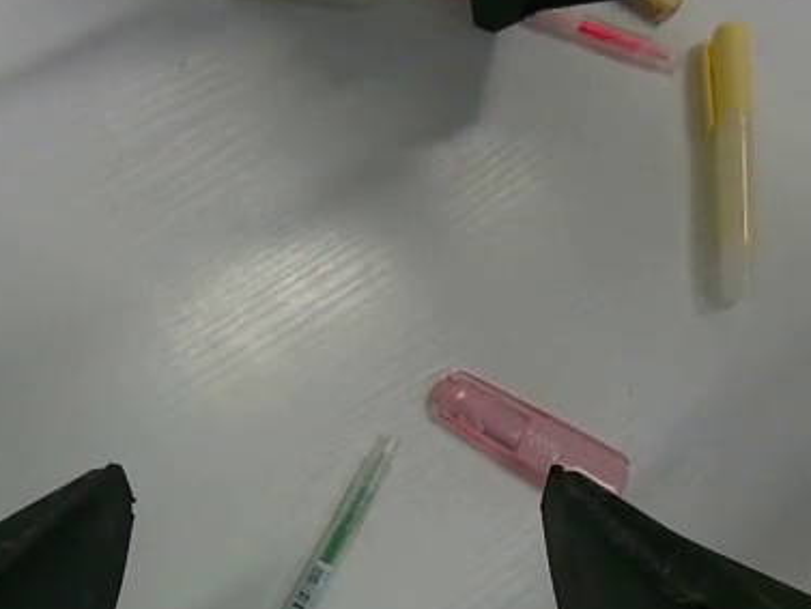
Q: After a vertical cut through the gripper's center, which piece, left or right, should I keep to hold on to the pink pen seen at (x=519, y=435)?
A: Right.
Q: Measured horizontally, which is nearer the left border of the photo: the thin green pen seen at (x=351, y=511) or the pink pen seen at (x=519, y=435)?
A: The thin green pen.
